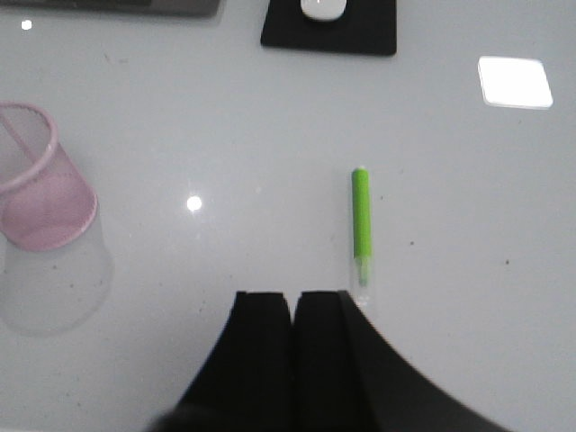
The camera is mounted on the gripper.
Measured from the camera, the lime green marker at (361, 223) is 39.3 cm away.
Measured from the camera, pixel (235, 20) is 55.2 cm away.
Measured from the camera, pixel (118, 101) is 47.7 cm away.
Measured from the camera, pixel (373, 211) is 41.0 cm away.
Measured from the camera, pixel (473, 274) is 37.8 cm away.
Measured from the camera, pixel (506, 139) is 45.4 cm away.
